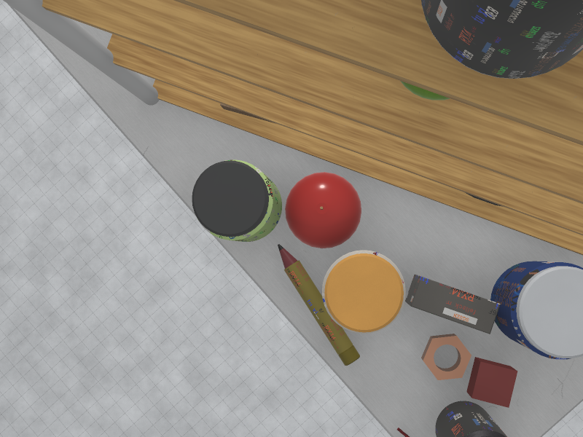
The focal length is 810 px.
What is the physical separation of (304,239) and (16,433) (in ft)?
3.786

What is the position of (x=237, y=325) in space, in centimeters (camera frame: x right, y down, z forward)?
(-10.8, 21.4, 161.6)

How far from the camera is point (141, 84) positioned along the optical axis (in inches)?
28.56

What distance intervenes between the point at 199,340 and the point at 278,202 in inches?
37.06

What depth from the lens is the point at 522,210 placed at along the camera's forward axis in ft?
2.005

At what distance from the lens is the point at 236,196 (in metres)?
0.670

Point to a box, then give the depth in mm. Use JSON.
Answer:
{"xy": [452, 304], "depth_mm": 687}

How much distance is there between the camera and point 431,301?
68.8 cm

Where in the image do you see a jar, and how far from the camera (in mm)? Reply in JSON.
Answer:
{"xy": [236, 201], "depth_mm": 669}

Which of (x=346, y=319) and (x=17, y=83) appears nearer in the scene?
(x=346, y=319)

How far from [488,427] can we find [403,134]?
28.3 cm

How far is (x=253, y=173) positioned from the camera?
66.9 cm

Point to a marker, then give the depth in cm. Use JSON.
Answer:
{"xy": [318, 307], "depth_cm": 75.5}

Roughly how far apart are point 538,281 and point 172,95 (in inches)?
15.08

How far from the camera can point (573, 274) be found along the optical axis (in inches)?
24.93

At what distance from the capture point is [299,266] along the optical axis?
76.1 centimetres

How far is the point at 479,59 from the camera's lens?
30.7 centimetres

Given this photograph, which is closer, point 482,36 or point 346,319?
point 482,36

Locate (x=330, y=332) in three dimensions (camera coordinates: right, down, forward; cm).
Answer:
(3.6, 10.6, 75.4)

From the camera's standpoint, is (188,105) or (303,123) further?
(188,105)
